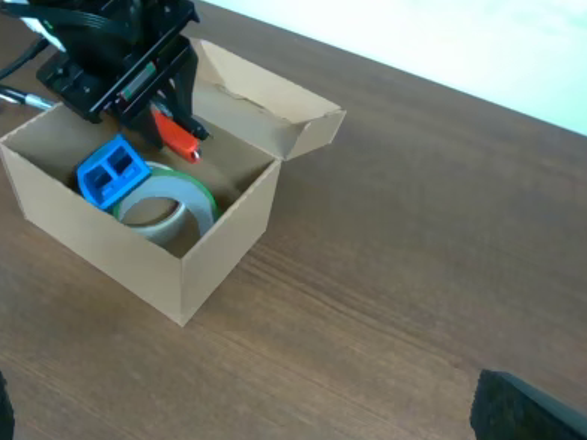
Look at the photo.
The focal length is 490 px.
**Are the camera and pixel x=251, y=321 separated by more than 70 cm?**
No.

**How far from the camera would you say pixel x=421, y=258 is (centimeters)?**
50.5 cm.

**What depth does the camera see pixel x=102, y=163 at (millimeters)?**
387 mm.

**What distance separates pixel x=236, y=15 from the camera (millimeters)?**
737 mm.

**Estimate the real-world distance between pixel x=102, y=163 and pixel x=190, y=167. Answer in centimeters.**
11.0 cm.

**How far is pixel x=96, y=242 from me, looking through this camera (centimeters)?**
39.1 cm.

